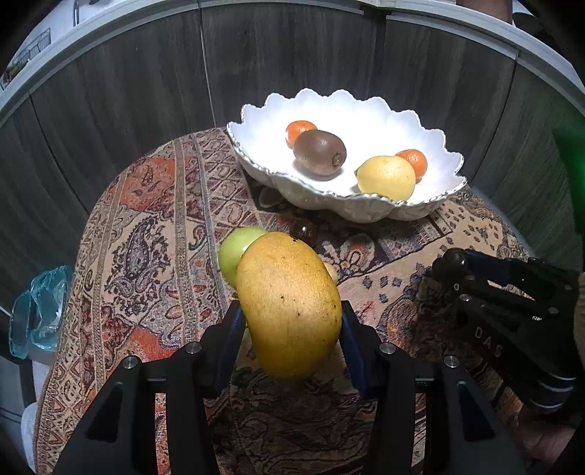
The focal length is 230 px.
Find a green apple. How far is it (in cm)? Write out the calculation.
Position in the image: (240, 238)
Endpoints: (223, 274), (251, 226)
Size in pixels = √((251 − 223)² + (274 − 226)²) = 56 px
Real size ≈ 4.0 cm
Depth = focal length × real size / size in pixels = 230 × 4.0 / 56 = 16.4 cm
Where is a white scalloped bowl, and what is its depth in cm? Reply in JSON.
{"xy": [370, 129], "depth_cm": 30.8}
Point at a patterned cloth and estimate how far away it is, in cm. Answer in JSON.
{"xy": [149, 284], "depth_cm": 17.3}
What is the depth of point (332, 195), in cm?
16.1
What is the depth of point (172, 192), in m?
0.248
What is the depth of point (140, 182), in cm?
26.5
